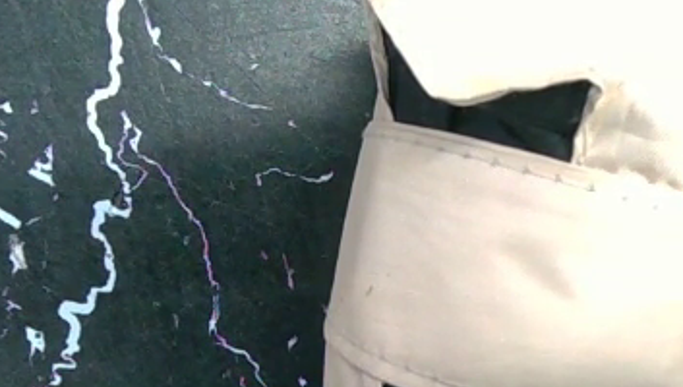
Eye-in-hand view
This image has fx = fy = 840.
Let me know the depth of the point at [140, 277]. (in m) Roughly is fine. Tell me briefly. Close to 0.15 m.
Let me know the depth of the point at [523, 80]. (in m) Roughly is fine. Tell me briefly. Close to 0.09 m.
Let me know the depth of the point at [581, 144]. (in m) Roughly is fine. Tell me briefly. Close to 0.09 m.
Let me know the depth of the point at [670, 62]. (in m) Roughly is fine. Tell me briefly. Close to 0.09 m.
